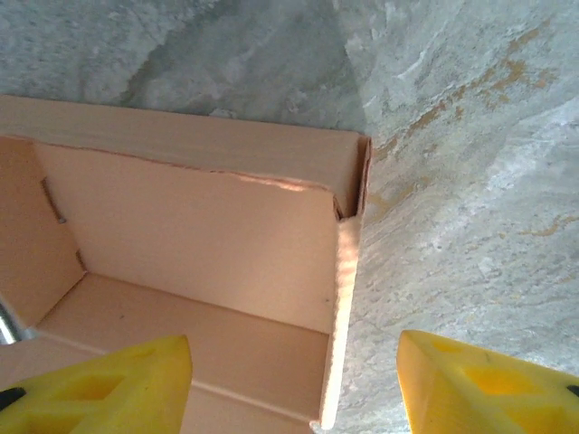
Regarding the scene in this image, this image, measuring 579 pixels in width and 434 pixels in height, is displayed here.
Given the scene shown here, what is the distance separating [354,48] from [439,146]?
0.119 feet

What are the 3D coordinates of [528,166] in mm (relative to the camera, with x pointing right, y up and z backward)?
(66, 14, -97)

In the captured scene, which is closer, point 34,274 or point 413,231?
point 413,231

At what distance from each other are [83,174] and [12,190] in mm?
28

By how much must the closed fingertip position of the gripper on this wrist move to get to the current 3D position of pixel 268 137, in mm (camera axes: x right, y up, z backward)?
(-7, 58, -7)

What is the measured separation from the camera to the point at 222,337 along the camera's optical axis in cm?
16.7

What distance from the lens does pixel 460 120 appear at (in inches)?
3.75

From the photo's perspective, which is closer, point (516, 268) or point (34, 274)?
point (516, 268)

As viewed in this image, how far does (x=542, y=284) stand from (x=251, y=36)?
4.77 inches

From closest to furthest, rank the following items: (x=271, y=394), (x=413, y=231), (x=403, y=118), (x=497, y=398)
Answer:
(x=497, y=398) → (x=403, y=118) → (x=413, y=231) → (x=271, y=394)

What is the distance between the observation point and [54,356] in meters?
0.163

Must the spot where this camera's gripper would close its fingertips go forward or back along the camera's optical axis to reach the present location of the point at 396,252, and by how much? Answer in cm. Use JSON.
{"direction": "forward", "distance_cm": 3.4}

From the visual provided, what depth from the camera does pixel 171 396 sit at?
0.268 ft

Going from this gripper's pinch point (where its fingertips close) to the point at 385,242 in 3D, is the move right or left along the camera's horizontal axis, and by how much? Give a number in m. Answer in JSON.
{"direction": "right", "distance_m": 0.033}

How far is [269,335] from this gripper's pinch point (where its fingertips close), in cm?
7.8

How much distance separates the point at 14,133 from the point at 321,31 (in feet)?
0.315

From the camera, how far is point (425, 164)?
0.105 metres

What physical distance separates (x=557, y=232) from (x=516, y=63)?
0.053m

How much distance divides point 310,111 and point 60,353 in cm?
16.1

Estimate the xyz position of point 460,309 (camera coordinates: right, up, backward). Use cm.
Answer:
(6.5, -3.5, -13.4)

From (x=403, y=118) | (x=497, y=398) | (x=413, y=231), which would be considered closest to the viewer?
(x=497, y=398)

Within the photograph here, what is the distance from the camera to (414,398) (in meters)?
0.083

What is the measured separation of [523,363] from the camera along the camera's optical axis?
71 millimetres

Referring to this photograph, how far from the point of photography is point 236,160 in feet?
0.287

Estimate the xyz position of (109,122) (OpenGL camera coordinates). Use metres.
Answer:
(-0.059, 0.031, -0.113)

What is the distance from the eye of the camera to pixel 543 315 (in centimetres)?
12.3
